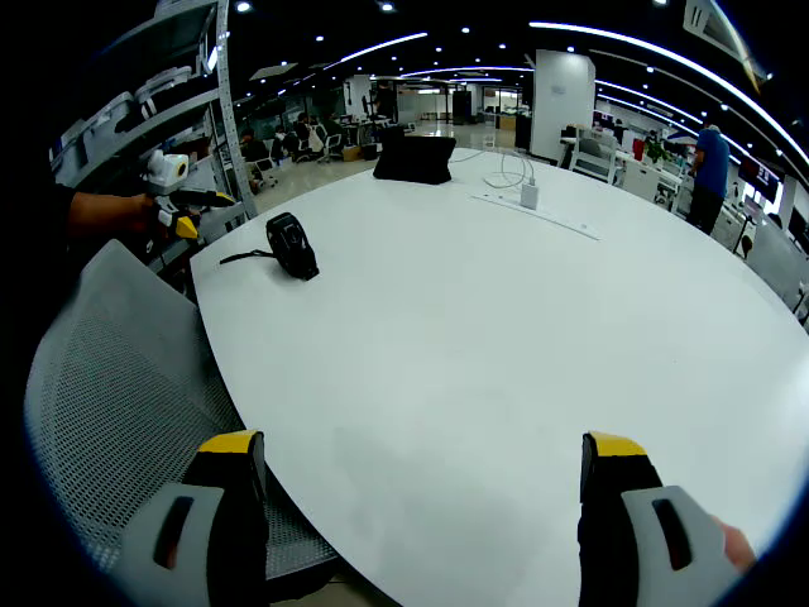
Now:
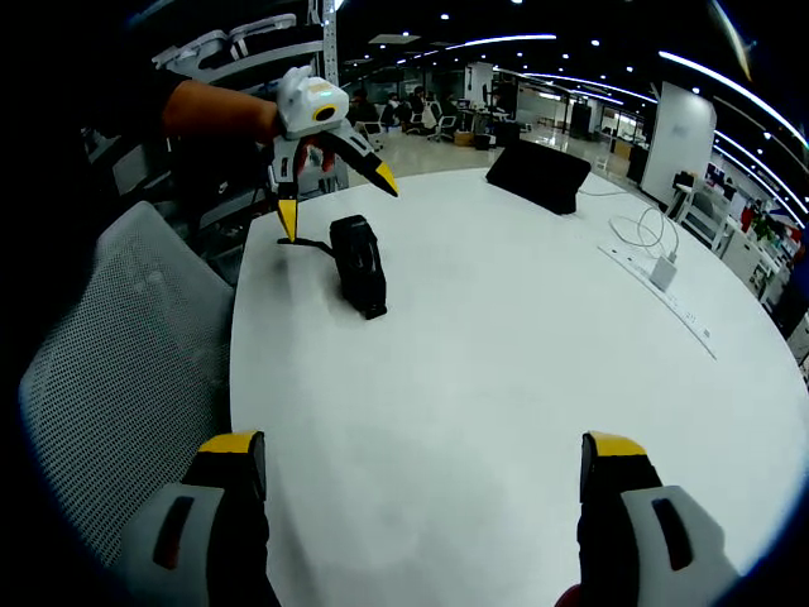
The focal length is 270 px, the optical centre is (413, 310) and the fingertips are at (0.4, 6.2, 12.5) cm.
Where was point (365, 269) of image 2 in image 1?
[298, 245]
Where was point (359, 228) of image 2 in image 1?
[287, 219]
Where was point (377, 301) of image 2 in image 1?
[311, 266]
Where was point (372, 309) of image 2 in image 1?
[308, 272]
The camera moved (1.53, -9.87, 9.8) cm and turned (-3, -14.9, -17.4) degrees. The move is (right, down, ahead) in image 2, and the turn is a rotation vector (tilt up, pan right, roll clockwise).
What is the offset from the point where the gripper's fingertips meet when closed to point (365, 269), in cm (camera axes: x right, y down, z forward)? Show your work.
Same point in image 1: (298, 245)
Lens distortion: too large to triangulate
Depth by eye ≈ 26.4 cm
Right of the camera = (x − centre x) × depth ÷ focal length = (365 − 413) × 26.4 ÷ 270 = -4.7 cm
Down from the camera = (y − centre y) × depth ÷ focal length = (269 − 310) × 26.4 ÷ 270 = -4.0 cm
Offset = (right, down, depth) − fingertips = (-4.7, -4.0, 26.4) − (0.4, 6.2, 12.5) = (-5.1, -10.2, 13.9) cm
Between the fingers? no
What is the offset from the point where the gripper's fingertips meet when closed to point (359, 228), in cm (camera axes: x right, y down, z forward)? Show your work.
Same point in image 1: (287, 219)
Lens distortion: too large to triangulate
Depth by eye ≈ 26.0 cm
Right of the camera ≈ -5.5 cm
Down from the camera ≈ -8.3 cm
Offset = (right, down, depth) − fingertips = (-5.5, -8.3, 26.0) − (0.4, 6.2, 12.5) = (-5.9, -14.5, 13.5) cm
Between the fingers? no
